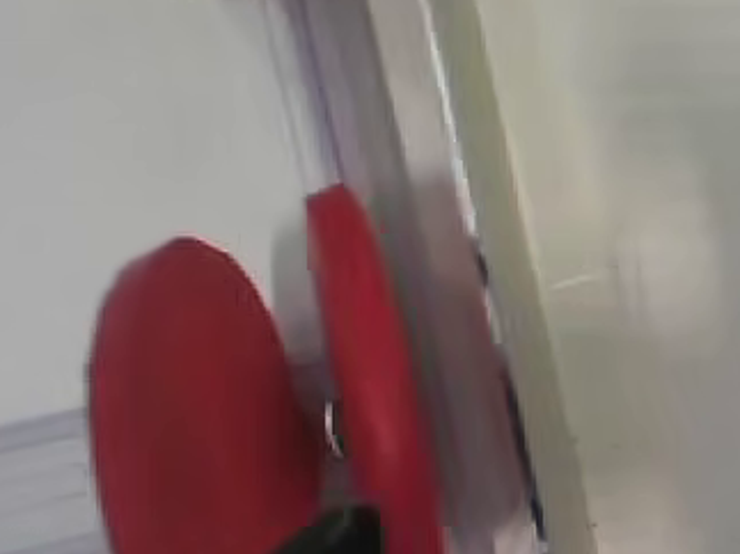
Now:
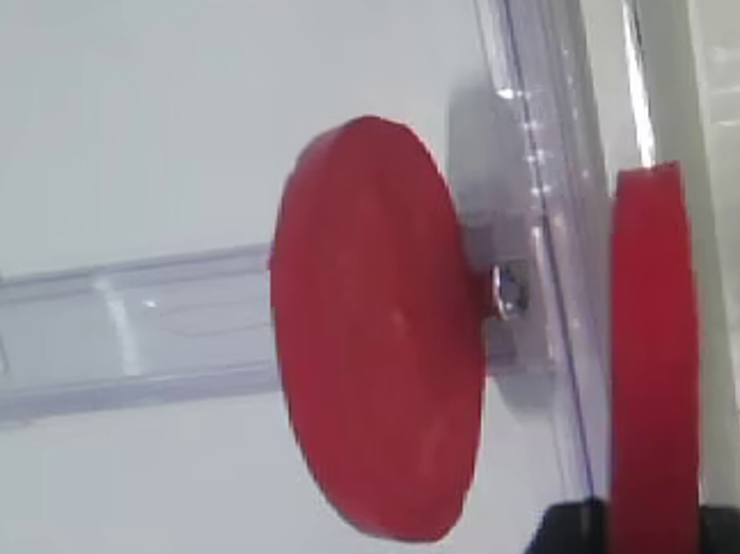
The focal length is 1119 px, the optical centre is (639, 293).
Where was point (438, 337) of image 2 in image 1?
[271, 465]
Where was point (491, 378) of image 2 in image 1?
hidden
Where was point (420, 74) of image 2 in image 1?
[241, 216]
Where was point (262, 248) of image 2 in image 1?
[72, 410]
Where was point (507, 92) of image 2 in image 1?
hidden
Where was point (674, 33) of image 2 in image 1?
[492, 156]
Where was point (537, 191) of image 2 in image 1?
hidden
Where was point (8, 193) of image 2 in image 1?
out of view
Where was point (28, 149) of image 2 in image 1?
out of view
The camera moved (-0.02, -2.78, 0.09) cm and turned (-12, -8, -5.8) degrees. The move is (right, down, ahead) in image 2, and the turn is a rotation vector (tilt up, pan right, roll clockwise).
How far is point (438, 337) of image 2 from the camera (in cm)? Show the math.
Match in image 1: (271, 465)
Lens distortion: small
Without the rotation = (271, 465) rotated by (12, 8, 5.8) degrees = (437, 199)
Disparity in y = 199 - 337 = -138 px
Pixels from centre = 199 - 293 = -94 px
Depth = (focal length * move down - pixels from centre * move ahead) / disparity = (1119 * (-2.78) - (-94) * 0.09) / (-138) = (-3110.82 - (-8.46)) / (-138) = -3102.36 / (-138) = 22.5 cm
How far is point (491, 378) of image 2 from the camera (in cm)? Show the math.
Match in image 1: hidden, so can't triangulate
Depth by eye: about 26.4 cm
